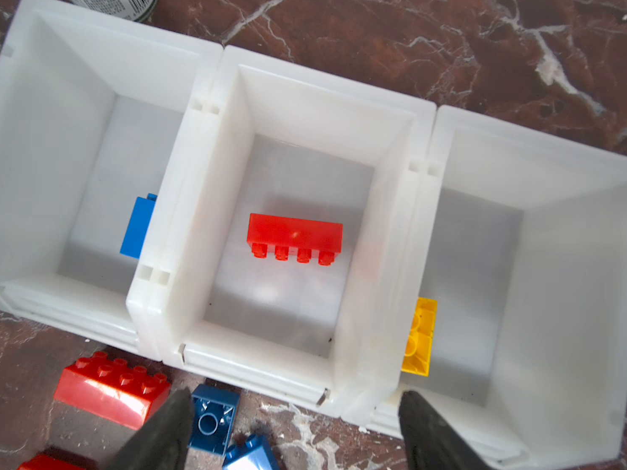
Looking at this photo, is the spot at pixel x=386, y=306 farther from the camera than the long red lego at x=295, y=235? No.
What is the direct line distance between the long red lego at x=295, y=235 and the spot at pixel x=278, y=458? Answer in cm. 16
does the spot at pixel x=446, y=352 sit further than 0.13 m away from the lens Yes.
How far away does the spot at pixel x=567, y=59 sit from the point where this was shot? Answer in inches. 10
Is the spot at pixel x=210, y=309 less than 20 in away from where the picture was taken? Yes.
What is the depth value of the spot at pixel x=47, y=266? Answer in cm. 20
